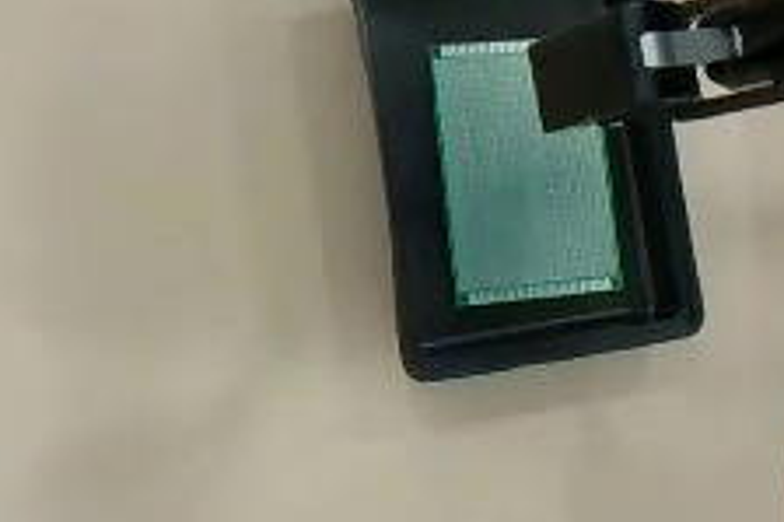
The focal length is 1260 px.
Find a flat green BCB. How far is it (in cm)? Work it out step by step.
Location: (526, 173)
Opposite edges: (513, 44), (540, 299)
Span in the image = sqrt((540 - 513)^2 + (299 - 44)^2) = 256 px
Real span ≈ 11.8 cm
Depth = focal length * real span / span in the image = 1260 * 11.8 / 256 = 58.1 cm
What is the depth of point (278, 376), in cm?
55.4
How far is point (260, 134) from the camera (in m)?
0.555
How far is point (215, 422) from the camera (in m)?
0.549
